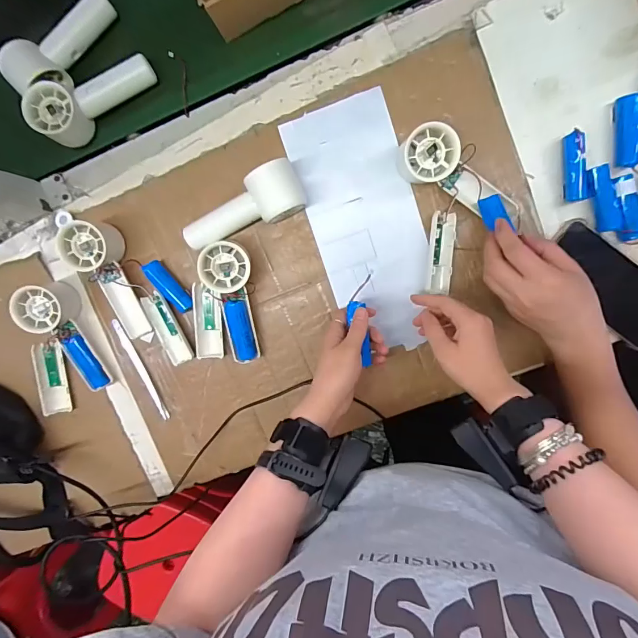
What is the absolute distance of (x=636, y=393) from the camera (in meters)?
0.654

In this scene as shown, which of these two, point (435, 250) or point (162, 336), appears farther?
point (162, 336)

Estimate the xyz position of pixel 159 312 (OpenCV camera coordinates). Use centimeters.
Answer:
(-20.3, -0.8, 50.0)

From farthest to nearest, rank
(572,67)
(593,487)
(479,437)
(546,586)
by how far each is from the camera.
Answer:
(572,67), (479,437), (593,487), (546,586)

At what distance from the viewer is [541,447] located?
340 millimetres

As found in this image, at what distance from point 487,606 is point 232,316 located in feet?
1.217

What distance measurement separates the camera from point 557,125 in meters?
0.448

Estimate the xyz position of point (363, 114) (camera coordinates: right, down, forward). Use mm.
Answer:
(52, -239, 461)

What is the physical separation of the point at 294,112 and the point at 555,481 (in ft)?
1.517

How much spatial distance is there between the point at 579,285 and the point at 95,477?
668 millimetres

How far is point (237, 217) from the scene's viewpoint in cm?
45.2

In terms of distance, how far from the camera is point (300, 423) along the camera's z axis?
0.380m

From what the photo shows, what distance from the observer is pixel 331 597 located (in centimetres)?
20.0

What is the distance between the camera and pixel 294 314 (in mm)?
498

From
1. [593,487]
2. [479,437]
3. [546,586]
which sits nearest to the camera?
[546,586]

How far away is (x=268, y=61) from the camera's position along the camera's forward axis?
0.478 m

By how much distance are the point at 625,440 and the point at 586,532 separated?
15.9 cm

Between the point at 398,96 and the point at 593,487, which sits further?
the point at 398,96

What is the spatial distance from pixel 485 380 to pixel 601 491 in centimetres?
12.2

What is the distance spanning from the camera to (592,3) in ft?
1.384

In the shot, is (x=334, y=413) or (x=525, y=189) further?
(x=525, y=189)

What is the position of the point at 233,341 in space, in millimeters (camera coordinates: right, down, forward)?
(-105, 28, 483)
